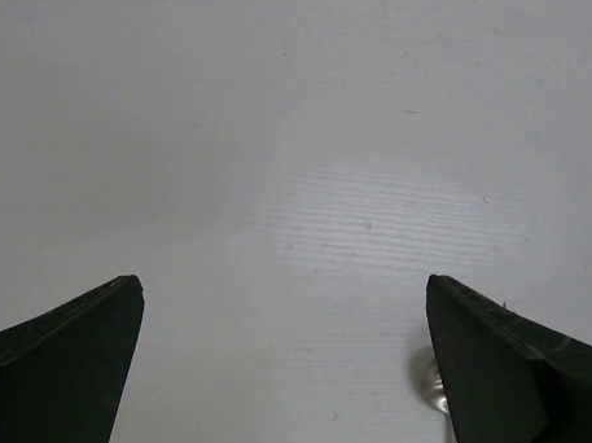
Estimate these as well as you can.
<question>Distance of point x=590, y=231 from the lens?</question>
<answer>36.5 centimetres</answer>
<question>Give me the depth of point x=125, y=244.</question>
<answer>31.5 centimetres</answer>
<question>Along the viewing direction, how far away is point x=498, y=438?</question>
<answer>9.3 centimetres</answer>
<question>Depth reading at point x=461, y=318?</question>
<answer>11.3 centimetres</answer>
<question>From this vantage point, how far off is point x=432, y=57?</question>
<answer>36.8 centimetres</answer>
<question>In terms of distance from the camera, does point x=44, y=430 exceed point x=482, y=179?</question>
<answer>Nope</answer>
